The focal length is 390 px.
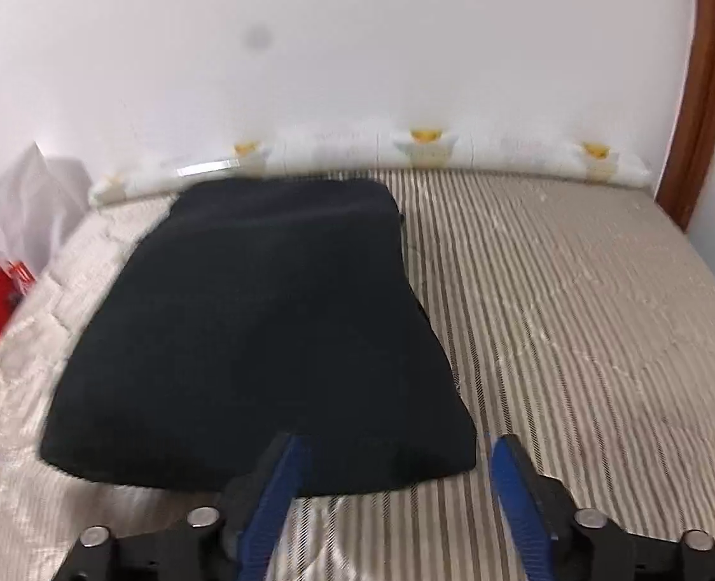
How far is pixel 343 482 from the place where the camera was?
191mm

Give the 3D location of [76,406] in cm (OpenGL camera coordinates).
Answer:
(-19.3, -7.0, -20.7)

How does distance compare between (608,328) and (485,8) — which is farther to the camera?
(485,8)

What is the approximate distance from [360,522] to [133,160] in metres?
0.667

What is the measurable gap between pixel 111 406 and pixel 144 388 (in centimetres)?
2.8

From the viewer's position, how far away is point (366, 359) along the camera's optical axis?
0.733 feet

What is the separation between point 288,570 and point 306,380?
11.3 centimetres

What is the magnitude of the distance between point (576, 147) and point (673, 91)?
0.219 meters

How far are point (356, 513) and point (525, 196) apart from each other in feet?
1.370

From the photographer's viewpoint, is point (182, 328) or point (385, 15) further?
point (385, 15)

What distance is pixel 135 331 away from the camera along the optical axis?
0.801 ft

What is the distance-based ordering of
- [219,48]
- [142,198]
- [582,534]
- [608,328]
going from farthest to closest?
[142,198], [219,48], [608,328], [582,534]

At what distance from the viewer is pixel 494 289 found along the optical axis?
0.334m

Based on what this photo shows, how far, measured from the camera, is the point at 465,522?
0.624ft

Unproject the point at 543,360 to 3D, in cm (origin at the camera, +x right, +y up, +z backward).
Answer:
(14.1, -5.1, -27.1)

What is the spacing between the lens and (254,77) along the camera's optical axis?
509 mm

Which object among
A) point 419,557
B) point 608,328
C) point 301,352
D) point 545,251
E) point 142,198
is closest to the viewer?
point 419,557

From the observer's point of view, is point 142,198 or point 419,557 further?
point 142,198

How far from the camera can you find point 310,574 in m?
0.175

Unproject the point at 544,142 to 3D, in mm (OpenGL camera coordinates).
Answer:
(263, 222, -495)

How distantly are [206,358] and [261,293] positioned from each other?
5.9 cm

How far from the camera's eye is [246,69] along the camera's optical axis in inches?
19.70

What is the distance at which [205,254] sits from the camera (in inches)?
11.97
